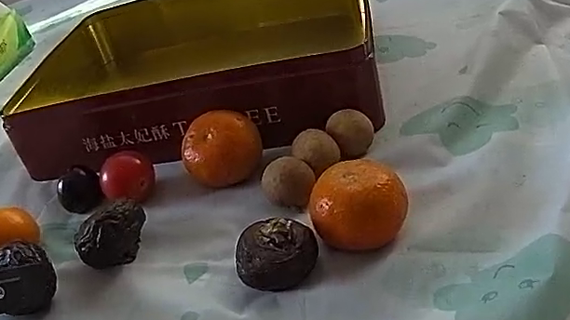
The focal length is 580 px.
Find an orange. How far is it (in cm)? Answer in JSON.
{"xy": [360, 200], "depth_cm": 22.4}
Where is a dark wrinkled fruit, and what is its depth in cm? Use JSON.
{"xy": [278, 250], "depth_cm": 23.0}
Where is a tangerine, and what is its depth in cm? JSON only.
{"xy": [4, 225], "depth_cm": 29.4}
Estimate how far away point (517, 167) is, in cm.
24.4
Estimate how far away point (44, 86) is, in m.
0.405
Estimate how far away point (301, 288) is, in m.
0.230
